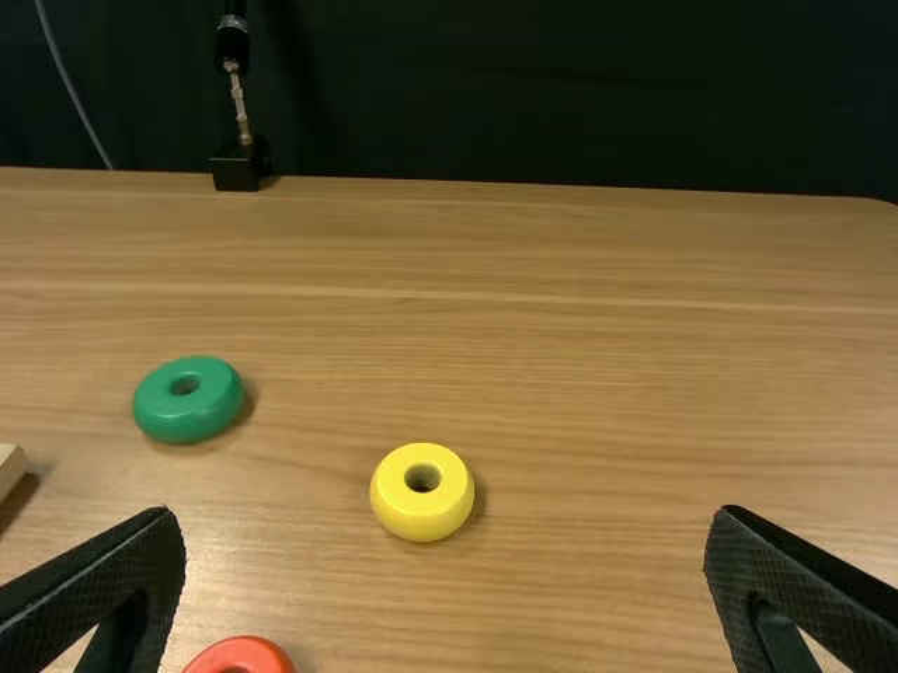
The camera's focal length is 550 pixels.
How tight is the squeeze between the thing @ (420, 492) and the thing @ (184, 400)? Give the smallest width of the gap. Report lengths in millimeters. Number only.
94
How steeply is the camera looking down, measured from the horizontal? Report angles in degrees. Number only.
37
